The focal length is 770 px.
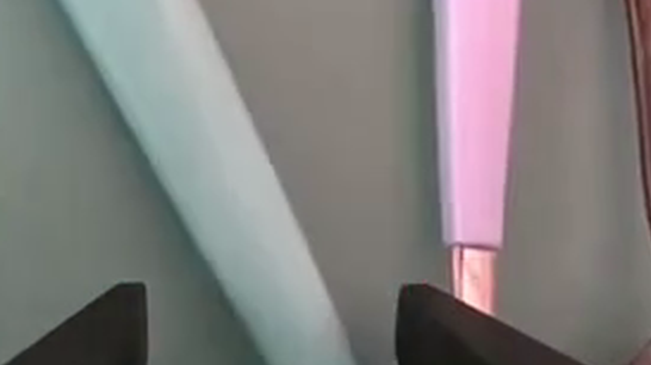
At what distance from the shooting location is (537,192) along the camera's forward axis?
0.127 metres

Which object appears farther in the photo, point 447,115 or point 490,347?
point 447,115

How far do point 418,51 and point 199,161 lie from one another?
0.042 meters

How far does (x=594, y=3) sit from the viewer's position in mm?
135

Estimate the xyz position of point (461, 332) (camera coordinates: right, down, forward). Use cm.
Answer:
(1.5, 1.7, 9.1)

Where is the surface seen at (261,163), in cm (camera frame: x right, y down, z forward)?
(-0.9, -0.3, 10.8)

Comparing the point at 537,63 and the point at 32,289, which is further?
the point at 537,63

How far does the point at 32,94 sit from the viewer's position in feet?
0.351

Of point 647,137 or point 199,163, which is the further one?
point 647,137

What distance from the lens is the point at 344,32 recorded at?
12.3 cm

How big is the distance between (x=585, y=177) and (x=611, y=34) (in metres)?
0.025

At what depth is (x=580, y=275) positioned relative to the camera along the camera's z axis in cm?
12.7

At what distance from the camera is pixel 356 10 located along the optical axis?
0.407 feet

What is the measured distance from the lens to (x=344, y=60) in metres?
0.122

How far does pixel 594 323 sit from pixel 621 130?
0.031 meters

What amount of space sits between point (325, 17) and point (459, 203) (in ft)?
0.115

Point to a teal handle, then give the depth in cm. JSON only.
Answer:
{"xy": [306, 351], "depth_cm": 10.7}

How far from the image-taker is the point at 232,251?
106mm
